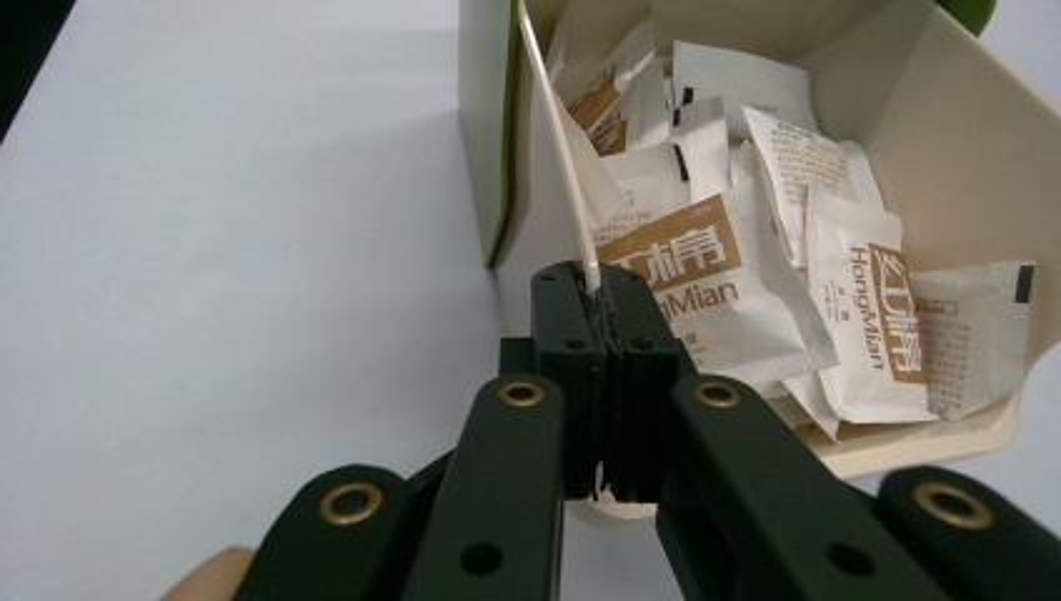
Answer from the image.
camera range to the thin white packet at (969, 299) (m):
0.16
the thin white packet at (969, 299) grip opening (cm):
3
